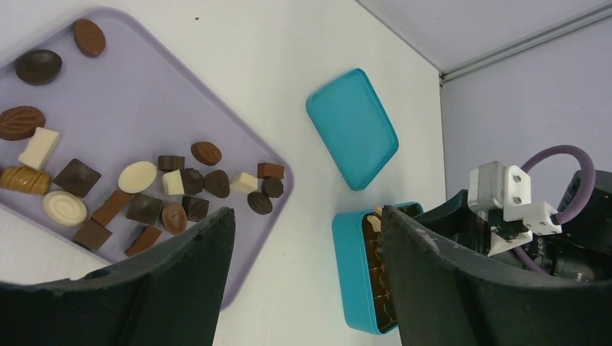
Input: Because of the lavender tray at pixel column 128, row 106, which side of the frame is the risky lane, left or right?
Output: left
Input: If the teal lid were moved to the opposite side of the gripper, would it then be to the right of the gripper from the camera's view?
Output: no
